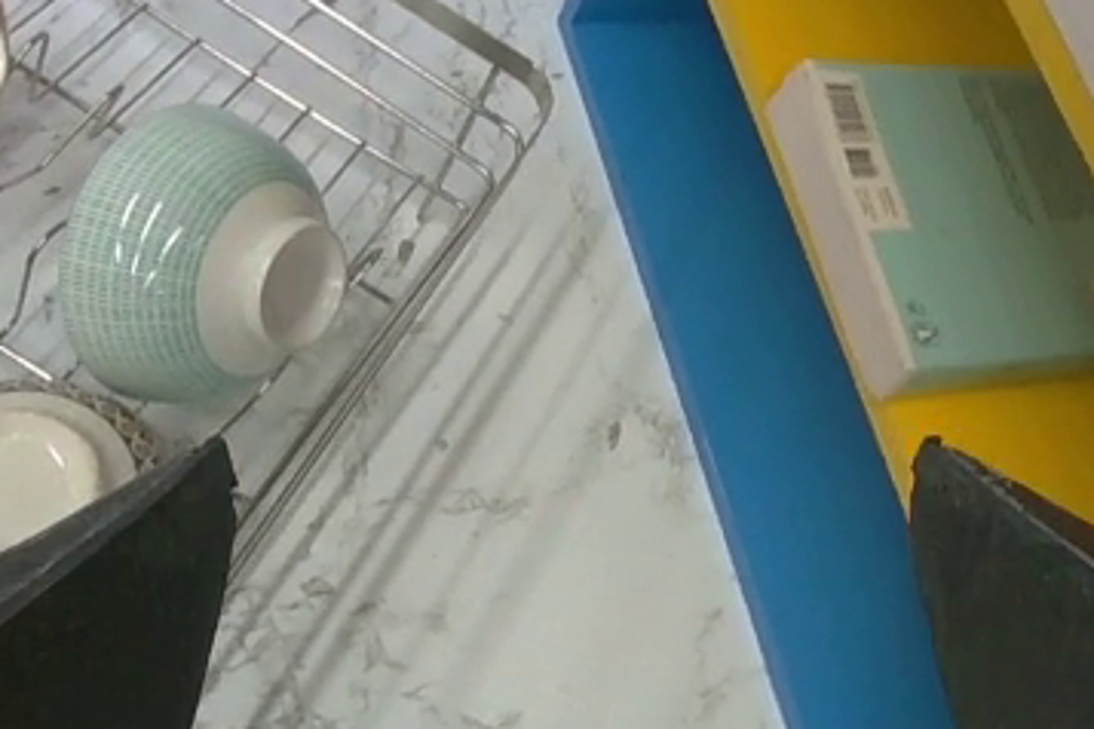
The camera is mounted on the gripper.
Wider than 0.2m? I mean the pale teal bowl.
No.
